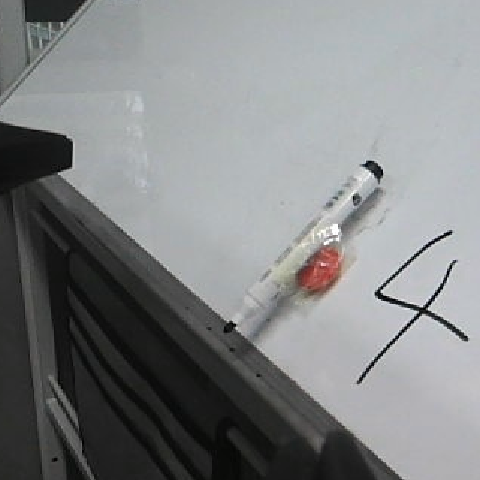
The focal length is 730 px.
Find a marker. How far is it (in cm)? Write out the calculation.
Position in the image: (275, 283)
Endpoints: (236, 328), (376, 165)
Size in the image = √((376 − 236)² + (328 − 165)²) = 215 px
Physical size ≈ 12.7 cm
Depth = focal length × physical size ÷ size in the image = 730 × 12.7 ÷ 215 = 43.1 cm
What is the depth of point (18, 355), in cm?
113.8
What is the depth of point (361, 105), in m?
0.490
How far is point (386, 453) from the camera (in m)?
0.337
